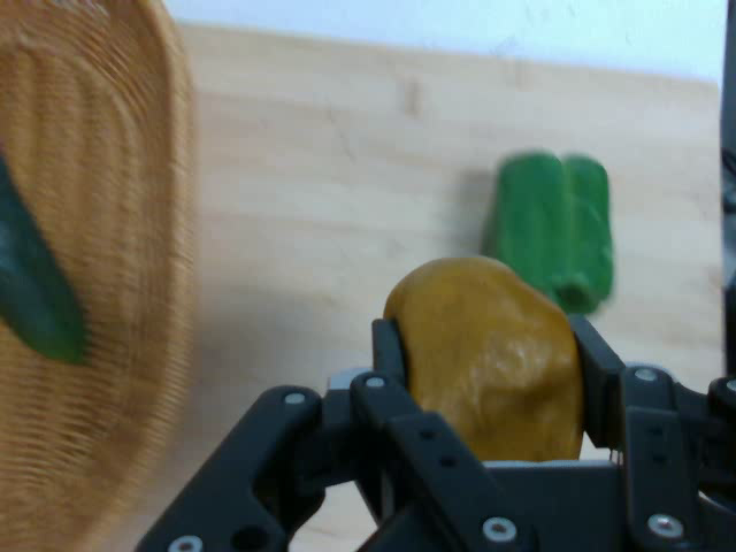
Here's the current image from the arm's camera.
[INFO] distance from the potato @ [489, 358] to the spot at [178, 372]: 184 mm
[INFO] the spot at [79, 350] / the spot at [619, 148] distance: 314 mm
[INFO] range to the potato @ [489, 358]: 163 mm
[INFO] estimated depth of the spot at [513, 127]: 404 mm
